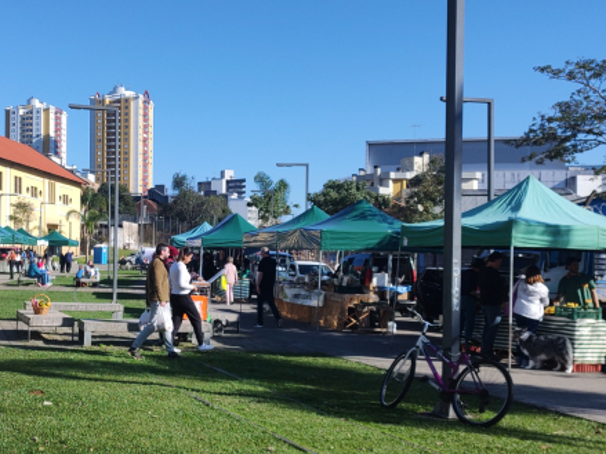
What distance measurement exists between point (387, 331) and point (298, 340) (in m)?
2.84

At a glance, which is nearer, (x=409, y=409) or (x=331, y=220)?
(x=409, y=409)

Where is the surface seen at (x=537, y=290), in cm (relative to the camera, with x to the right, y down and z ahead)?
(371, 103, 1401)

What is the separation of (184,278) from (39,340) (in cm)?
368

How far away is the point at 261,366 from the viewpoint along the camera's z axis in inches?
501

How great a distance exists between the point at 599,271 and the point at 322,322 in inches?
530

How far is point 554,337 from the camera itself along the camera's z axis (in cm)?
1403

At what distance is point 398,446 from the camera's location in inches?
289

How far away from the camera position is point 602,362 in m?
14.2

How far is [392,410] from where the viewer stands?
9.36m

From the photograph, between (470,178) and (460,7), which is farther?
(470,178)

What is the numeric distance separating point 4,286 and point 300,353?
89.1 feet

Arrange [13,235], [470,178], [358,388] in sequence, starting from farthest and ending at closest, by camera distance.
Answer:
[470,178]
[13,235]
[358,388]

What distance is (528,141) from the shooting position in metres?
28.1

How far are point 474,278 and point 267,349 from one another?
3.80 metres

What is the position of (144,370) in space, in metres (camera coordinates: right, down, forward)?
(-2.24, 2.03, 11.51)

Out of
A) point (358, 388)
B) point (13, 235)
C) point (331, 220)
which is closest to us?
point (358, 388)

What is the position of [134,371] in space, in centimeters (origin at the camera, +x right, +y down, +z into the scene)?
(-233, 202, 1131)

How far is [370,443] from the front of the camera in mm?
7376

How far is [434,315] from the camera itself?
42.1 feet

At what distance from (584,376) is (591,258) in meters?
16.2

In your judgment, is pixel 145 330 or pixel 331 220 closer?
pixel 145 330

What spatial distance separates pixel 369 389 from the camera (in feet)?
35.6
